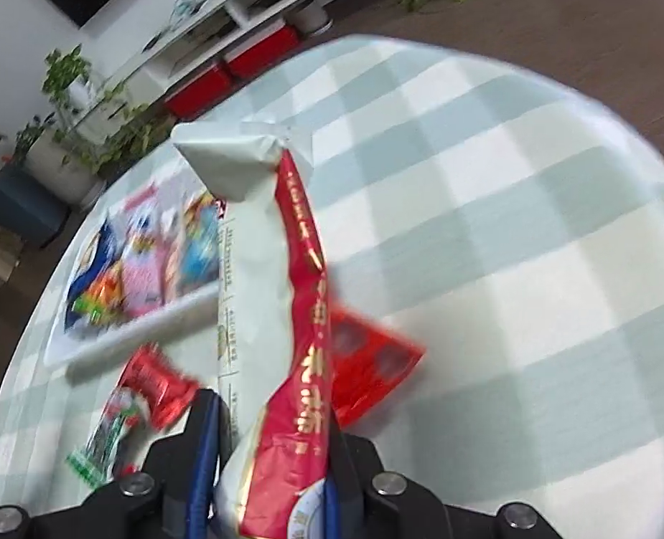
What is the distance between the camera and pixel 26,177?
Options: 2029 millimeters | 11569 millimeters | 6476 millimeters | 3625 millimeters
2029 millimeters
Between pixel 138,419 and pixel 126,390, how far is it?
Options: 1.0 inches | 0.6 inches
1.0 inches
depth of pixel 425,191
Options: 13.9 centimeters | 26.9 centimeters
26.9 centimeters
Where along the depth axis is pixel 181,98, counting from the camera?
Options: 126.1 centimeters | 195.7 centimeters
195.7 centimeters
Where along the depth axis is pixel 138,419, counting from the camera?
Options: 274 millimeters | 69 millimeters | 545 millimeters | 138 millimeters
274 millimeters
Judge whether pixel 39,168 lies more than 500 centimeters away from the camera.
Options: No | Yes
No
